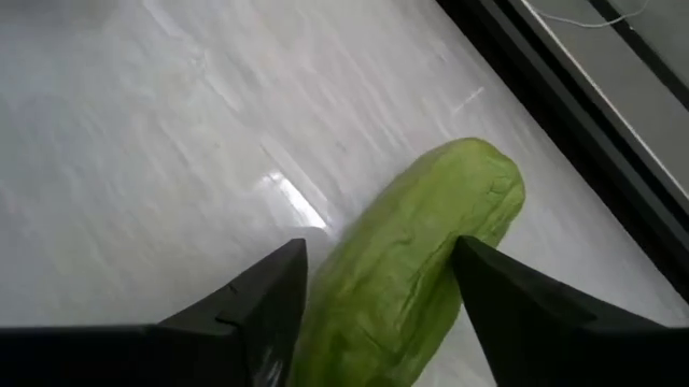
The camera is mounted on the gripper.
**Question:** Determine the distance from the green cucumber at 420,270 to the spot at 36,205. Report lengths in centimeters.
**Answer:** 14.6 centimeters

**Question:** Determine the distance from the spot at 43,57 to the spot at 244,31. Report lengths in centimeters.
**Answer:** 8.3 centimeters

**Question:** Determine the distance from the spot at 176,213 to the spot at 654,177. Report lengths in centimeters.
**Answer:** 21.6 centimeters

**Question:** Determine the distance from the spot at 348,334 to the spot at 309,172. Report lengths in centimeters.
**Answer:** 7.3 centimeters

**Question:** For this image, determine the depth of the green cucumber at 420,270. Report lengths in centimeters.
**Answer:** 10.4 centimeters

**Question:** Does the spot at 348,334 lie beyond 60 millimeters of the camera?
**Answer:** yes

